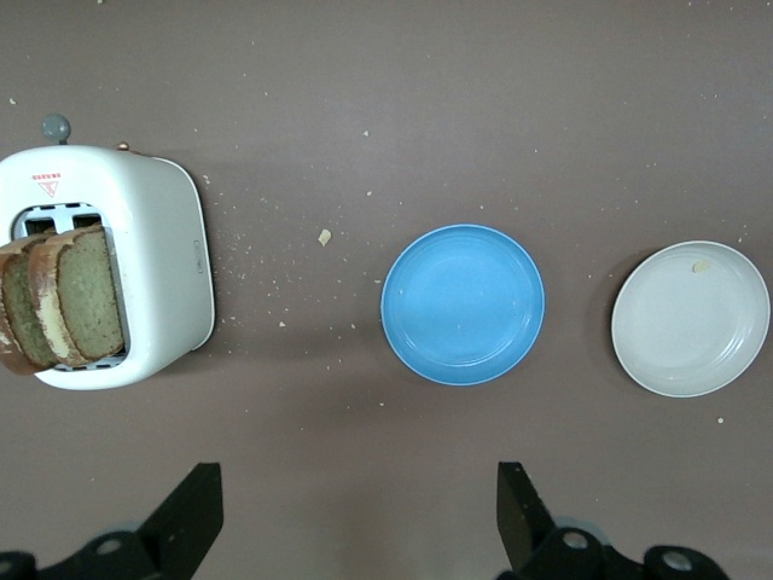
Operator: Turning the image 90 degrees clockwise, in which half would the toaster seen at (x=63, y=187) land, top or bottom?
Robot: top
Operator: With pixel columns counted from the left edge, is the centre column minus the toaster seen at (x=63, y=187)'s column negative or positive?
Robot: positive
